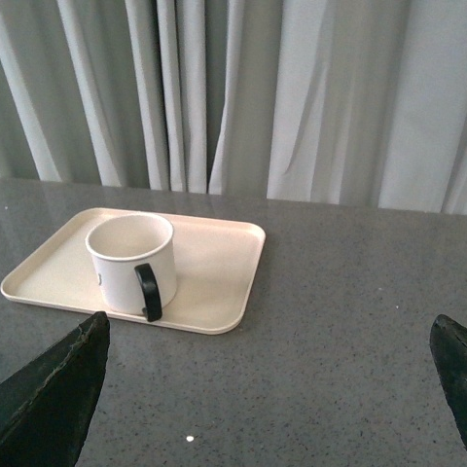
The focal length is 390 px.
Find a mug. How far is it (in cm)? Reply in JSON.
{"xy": [131, 247], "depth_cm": 47.8}
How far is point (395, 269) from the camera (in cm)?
50.9
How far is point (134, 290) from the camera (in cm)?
41.8
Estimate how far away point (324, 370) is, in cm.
37.4
